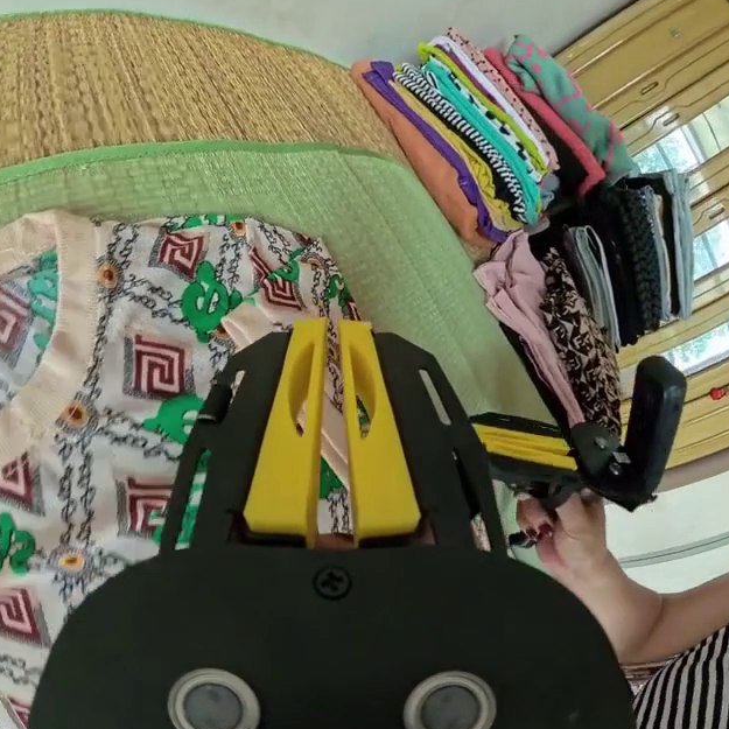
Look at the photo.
Is the spot at x=85, y=404 at a shallower depth than the spot at x=179, y=238? (yes/no)
Answer:
yes
Is the spot at x=105, y=308 at a shallower depth than the spot at x=555, y=113? (yes/no)
Answer:
yes
Is the spot at x=74, y=356 at a shallower depth than the spot at x=286, y=310? (yes/no)
Answer:
yes
what is distance between the spot at x=74, y=356 and the spot at x=74, y=165
Answer:
4.5 inches
